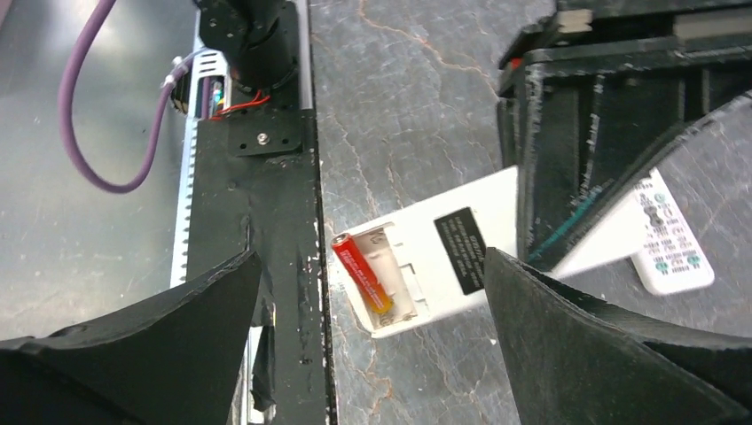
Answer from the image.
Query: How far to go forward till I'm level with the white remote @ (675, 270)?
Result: Approximately 6.6 cm
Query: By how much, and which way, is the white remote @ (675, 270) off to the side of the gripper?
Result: 22.9 cm to the right
